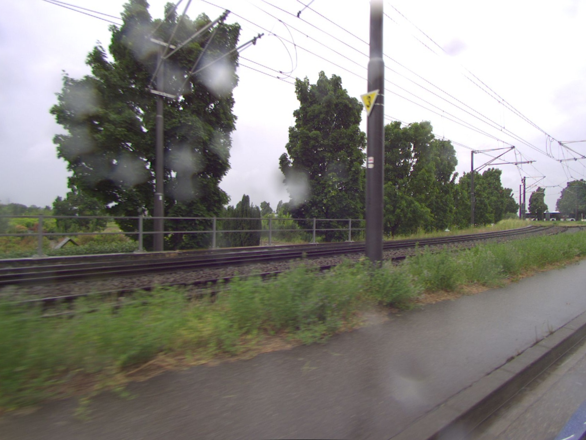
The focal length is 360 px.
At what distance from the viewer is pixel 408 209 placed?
26289mm

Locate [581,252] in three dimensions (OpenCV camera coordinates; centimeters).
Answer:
(1002, 109, 1228)

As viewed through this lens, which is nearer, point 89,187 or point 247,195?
point 89,187

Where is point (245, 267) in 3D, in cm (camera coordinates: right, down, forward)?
(-115, 111, 902)

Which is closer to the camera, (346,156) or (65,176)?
(65,176)

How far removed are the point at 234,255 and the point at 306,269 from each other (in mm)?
3133

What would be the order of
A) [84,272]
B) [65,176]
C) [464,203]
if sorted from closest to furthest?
[84,272] → [65,176] → [464,203]

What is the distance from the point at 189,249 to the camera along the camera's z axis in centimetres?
1217

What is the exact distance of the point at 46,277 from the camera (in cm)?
706

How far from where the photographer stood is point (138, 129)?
14.0 metres

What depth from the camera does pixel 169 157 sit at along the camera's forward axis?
43.8 ft

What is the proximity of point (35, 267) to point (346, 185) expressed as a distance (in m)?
14.8

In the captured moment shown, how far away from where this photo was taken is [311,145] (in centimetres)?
2031

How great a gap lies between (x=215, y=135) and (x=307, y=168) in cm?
731

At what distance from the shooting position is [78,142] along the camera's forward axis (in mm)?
13184

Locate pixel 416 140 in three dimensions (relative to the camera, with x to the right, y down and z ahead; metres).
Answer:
(9.38, -5.77, 27.18)

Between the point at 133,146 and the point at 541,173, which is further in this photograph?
the point at 541,173

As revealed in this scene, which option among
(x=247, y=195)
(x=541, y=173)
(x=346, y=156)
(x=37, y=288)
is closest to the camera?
(x=37, y=288)

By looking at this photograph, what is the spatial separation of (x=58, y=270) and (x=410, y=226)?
24.5 meters

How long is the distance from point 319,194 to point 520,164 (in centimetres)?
2335

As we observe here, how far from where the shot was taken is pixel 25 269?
348 inches

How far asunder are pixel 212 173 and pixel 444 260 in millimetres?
10557

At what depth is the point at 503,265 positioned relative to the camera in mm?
7431
